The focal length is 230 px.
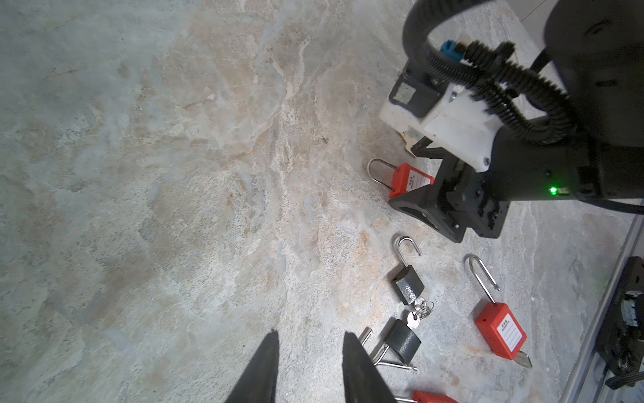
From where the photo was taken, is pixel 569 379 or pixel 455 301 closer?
pixel 455 301

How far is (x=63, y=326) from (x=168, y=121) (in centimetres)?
17.9

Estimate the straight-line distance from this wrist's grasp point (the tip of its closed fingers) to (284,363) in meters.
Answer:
0.141

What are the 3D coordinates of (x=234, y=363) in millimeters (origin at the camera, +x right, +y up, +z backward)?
(-66, -123, -198)

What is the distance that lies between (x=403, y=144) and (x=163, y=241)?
0.965 ft

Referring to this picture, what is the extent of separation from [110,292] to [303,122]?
0.773 feet

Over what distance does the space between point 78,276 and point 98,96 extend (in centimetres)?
15.1

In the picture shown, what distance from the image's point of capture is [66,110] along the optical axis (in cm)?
19.8

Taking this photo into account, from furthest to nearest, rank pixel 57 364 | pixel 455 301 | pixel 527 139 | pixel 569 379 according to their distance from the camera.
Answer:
pixel 569 379
pixel 455 301
pixel 57 364
pixel 527 139

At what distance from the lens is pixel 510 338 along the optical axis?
0.865 feet

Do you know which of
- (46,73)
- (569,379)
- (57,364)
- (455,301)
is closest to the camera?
(57,364)

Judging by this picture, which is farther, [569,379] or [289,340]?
[569,379]

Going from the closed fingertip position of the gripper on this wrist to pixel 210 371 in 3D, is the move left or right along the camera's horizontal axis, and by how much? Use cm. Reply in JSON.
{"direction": "left", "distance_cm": 8.4}

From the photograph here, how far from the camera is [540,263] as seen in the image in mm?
332

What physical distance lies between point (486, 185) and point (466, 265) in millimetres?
153

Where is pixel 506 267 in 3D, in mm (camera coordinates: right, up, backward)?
(273, -70, -312)

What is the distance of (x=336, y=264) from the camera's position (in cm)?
24.1

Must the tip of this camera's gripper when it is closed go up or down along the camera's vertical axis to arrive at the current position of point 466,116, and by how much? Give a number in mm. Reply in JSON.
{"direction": "up", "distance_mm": 114}

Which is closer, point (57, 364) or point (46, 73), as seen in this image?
point (57, 364)

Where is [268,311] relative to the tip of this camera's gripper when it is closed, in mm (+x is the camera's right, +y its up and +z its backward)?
(-39, -35, -120)

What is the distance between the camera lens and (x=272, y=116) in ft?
0.831

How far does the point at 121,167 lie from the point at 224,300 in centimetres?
14.5

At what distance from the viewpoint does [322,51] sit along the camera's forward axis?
291 mm

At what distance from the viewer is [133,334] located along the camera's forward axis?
0.182 meters

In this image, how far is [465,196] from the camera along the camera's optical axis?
6.64 inches

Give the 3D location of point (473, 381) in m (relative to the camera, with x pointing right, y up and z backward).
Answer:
(0.192, -0.183, -0.263)

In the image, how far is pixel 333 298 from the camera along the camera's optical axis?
0.767 feet
